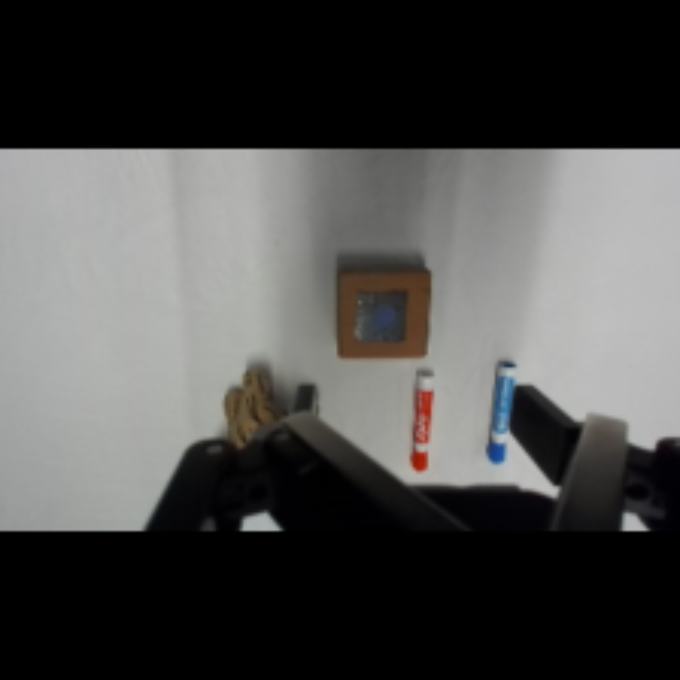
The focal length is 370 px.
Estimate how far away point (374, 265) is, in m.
0.383
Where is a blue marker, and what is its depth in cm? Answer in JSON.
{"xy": [499, 411], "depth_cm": 42.1}
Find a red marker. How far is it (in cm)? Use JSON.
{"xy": [423, 420], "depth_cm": 41.9}
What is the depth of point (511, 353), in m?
0.415
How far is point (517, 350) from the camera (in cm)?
41.4
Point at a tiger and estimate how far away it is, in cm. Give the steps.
Location: (247, 411)
Edges: (226, 431), (273, 383)
Span in pixels = √((273 - 226)² + (431 - 383)²) = 67 px
Actual span ≈ 7.7 cm
Depth = focal length × actual span / span in pixels = 370 × 7.7 / 67 = 42.5 cm
